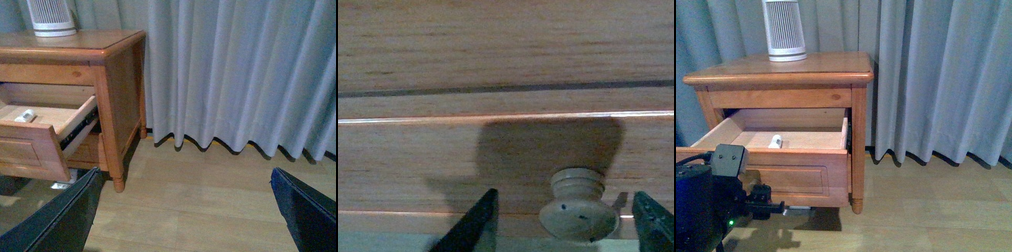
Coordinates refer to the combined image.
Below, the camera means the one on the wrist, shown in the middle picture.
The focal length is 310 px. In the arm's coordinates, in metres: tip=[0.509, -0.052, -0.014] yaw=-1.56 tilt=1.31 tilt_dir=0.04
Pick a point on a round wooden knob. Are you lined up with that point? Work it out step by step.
Round wooden knob: pixel (579, 208)
Spot straight below the gripper: (563, 202)
Gap right in the image ≈ 0.005 m
Gap up in the image ≈ -0.008 m
Image right, in the arm's axes = (cos(yaw), sin(yaw)) = (cos(-1.56), sin(-1.56)) = (0.011, -1.000)
Image up, in the arm's axes = (-sin(yaw), cos(yaw)) = (1.000, 0.011)
Move = gap right × image right + gap up × image up = 0.005 × (0.011, -1.000) + (-0.008) × (1.000, 0.011) = (-0.008, -0.005) m
New position = tip + move = (0.509, -0.052) + (-0.008, -0.005) = (0.501, -0.057) m
Length of the move = √((-0.008)² + (-0.005)²) = 0.009 m
Lined up (within 0.02 m)? 0.009 < 0.02, so yes
